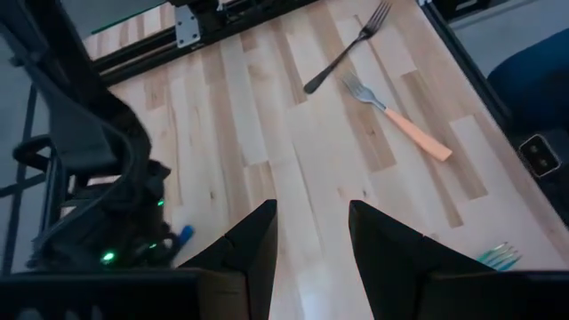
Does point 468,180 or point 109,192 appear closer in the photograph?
point 109,192

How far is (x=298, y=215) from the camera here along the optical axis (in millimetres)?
408

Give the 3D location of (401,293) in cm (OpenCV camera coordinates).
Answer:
(2.7, 3.1, 6.8)

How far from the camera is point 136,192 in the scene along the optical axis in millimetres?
276

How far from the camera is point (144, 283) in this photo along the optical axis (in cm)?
3.5

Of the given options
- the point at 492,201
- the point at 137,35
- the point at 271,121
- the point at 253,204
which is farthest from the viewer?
the point at 137,35

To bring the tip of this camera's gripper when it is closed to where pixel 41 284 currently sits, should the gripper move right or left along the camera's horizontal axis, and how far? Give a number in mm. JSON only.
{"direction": "left", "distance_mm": 41}

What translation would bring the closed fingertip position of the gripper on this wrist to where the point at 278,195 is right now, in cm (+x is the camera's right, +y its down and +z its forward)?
(-2.3, 2.9, 31.8)

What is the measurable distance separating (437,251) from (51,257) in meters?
0.295

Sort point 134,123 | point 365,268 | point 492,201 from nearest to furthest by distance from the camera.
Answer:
point 365,268, point 134,123, point 492,201

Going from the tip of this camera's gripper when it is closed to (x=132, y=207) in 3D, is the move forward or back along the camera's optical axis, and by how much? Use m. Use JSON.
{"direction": "forward", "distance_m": 0.167}

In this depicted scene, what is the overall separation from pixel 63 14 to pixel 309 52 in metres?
0.361

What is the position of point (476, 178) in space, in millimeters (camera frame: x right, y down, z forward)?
(243, 20, 366)

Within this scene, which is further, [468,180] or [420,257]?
[468,180]

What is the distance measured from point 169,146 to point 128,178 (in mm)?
258

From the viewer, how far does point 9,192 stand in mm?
1772

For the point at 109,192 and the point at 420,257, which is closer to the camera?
the point at 420,257

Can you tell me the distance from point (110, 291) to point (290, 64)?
0.516 m

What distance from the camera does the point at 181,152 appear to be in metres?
0.502

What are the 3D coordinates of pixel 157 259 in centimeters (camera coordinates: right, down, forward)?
(-15.7, 11.7, 34.7)

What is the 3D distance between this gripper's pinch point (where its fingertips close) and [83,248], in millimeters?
224

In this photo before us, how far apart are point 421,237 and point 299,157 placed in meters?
0.369

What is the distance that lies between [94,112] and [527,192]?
0.481m

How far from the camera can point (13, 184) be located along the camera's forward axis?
1789 millimetres

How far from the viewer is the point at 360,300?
34.9cm

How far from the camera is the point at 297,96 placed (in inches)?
19.06

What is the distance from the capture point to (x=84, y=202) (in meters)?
0.260
